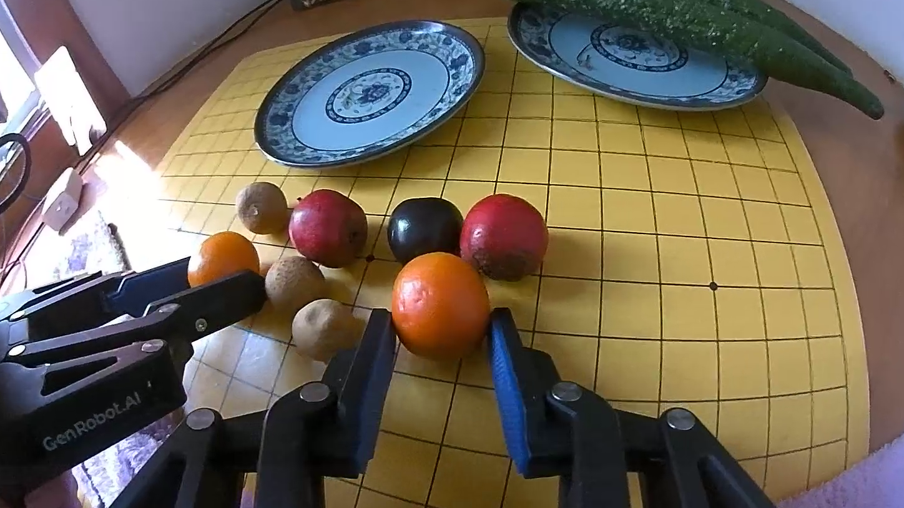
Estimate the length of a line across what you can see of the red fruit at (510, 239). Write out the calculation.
Actual size ≈ 2.9 cm
Opposite edges: (464, 221), (544, 253)
Size in pixels = √((544 - 464)² + (253 - 221)²) = 86 px
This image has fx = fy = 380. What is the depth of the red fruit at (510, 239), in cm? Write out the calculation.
Depth = focal length × actual size / size in pixels = 380 × 2.9 / 86 = 12.8 cm
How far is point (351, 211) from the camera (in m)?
0.150
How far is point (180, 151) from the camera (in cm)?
26.0
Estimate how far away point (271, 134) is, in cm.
21.5
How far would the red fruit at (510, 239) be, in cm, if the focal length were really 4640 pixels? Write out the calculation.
Depth = focal length × actual size / size in pixels = 4640 × 2.9 / 86 = 156.5 cm
